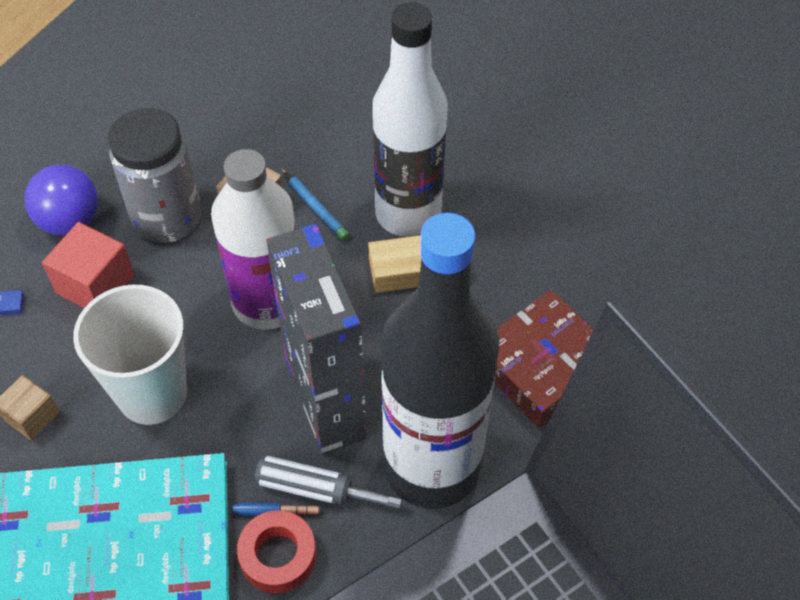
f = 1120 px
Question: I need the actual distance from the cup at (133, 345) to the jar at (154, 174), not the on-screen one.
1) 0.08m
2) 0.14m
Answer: 2

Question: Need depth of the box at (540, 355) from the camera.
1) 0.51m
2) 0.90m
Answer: 2

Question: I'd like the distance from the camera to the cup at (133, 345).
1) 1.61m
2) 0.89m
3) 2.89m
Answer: 2

